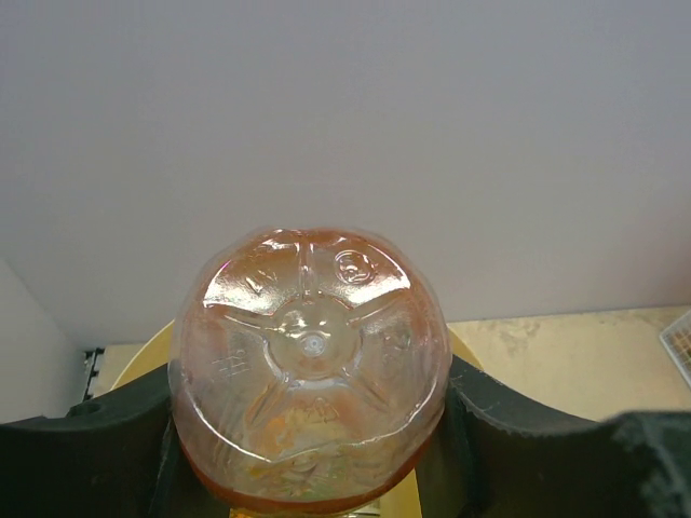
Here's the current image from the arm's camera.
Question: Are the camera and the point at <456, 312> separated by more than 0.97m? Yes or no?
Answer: No.

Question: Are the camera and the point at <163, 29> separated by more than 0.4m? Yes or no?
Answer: No.

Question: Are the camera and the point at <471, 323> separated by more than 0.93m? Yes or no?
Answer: No.

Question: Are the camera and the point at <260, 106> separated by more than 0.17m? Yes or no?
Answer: Yes.

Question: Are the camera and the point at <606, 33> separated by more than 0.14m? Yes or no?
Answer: Yes.

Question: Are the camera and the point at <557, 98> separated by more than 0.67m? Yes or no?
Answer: No.

